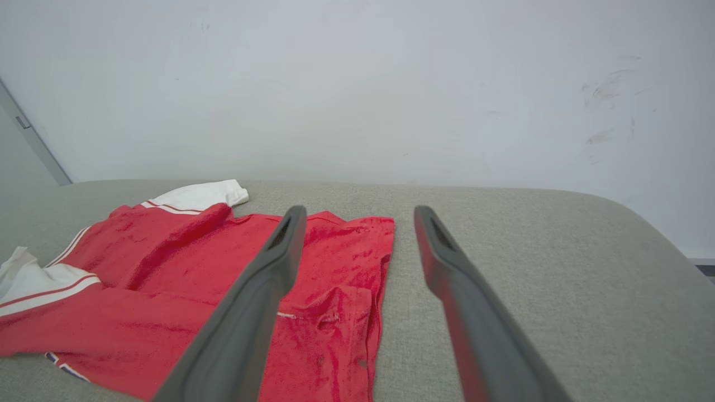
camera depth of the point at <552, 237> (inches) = 12.5
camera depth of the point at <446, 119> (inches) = 21.4
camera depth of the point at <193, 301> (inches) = 10.2
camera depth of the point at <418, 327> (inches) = 9.0
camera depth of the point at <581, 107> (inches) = 19.3
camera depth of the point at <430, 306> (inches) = 9.6
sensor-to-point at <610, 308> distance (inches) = 9.3
